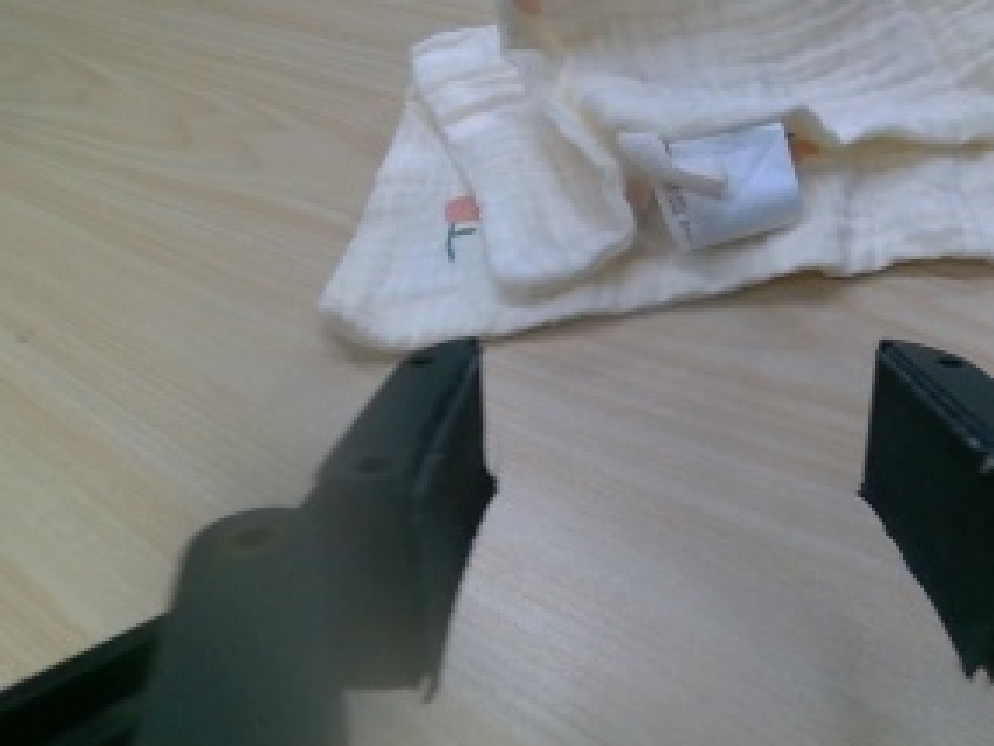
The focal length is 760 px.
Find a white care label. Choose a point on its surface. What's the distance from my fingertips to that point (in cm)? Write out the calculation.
Where the fingertips would meet: at (671, 390), depth ~ 11.2 cm
White care label: at (722, 176), depth ~ 18.2 cm
Ahead = object depth - fingertip depth = 18.2 - 11.2 = 7.0 cm
Right of the fingertips ~ 1.8 cm
Down from the fingertips ~ -4.7 cm
Total distance = sqrt(ahead**2 + right**2 + down**2) = sqrt(7.0**2 + 1.8**2 + (-4.7)**2) = 8.6 cm
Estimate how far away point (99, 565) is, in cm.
16.4
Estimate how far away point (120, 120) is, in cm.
30.3
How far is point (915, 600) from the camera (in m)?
0.134
